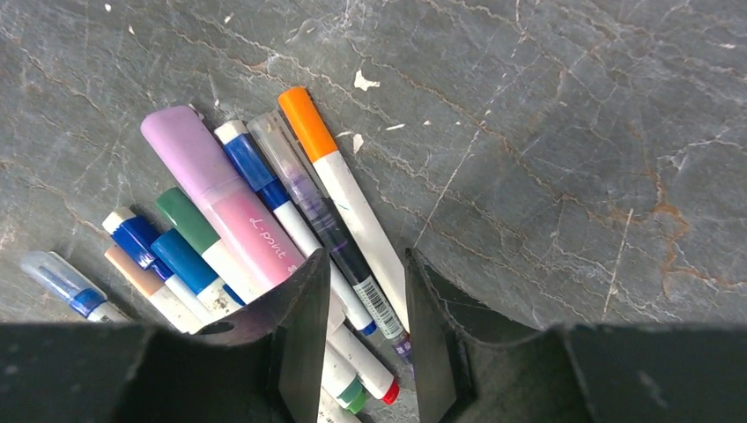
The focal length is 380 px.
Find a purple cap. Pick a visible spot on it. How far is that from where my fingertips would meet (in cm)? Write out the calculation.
Where the fingertips would meet: at (367, 255), depth ≈ 15.0 cm
Purple cap: at (177, 136), depth ≈ 15.3 cm
Ahead = object depth - fingertip depth = 15.3 - 15.0 = 0.3 cm
Right of the fingertips ≈ -7.7 cm
Down from the fingertips ≈ -4.8 cm
Total distance = sqrt(ahead^2 + right^2 + down^2) = sqrt(0.3^2 + (-7.7)^2 + (-4.8)^2) = 9.1 cm
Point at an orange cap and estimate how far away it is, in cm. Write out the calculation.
Position in the image: (304, 119)
Edge pixels: (289, 90), (324, 155)
Size in pixels = sqrt((324 - 289)^2 + (155 - 90)^2) = 74 px
True size ≈ 3.0 cm
Distance = focal length * true size / size in pixels = 380 * 3.0 / 74 = 15.4 cm
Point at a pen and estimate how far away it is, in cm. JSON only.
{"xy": [45, 266], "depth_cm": 18.8}
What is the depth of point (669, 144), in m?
0.147
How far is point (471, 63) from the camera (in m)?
0.151
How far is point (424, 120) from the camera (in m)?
0.158
